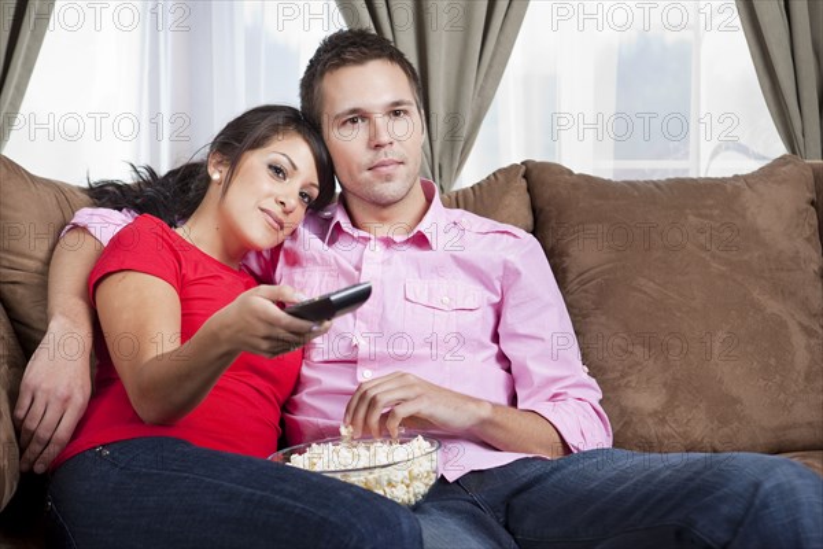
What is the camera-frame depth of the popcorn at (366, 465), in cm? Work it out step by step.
Edge pixels: (283, 449), (424, 497)
Actual size parallel to the image plane ~ 21.9 cm
Size in pixels = sqrt((424 - 283)**2 + (497 - 449)**2) = 149 px
Focal length ~ 980 px
Distance = focal length * actual size / size in pixels = 980 * 21.9 / 149 = 144.0 cm
